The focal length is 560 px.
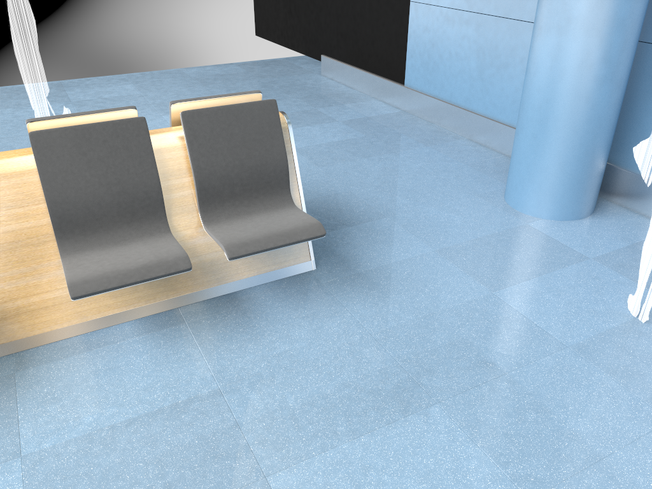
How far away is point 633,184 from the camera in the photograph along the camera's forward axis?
3.73 meters

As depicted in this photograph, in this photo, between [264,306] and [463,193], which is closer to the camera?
[264,306]

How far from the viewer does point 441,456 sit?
202cm

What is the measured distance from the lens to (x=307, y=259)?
310cm

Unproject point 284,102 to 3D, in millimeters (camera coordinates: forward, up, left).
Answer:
(6077, 1525, 442)

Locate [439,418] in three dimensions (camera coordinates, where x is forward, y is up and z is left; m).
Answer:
(2.18, -0.67, -0.44)

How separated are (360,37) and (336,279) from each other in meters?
4.73

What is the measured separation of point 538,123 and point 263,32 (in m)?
7.04

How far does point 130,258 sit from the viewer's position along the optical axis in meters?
2.44

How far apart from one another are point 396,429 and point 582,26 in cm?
241

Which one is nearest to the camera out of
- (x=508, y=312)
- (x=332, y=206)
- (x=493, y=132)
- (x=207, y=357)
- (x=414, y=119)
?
(x=207, y=357)

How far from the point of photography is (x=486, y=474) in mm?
1959

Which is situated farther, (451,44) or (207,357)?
(451,44)

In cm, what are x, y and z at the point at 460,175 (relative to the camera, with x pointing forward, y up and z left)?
(431, 53, -103)

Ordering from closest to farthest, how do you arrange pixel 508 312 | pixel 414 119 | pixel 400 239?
pixel 508 312
pixel 400 239
pixel 414 119

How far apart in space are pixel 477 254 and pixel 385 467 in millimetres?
1621

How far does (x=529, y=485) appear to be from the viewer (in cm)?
192

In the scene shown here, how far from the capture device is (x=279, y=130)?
2874 millimetres

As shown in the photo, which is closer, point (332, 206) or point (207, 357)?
point (207, 357)

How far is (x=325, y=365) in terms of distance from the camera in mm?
2443

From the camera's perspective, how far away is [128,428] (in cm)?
213

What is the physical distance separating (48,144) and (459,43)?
3673mm

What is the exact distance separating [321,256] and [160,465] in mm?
1550
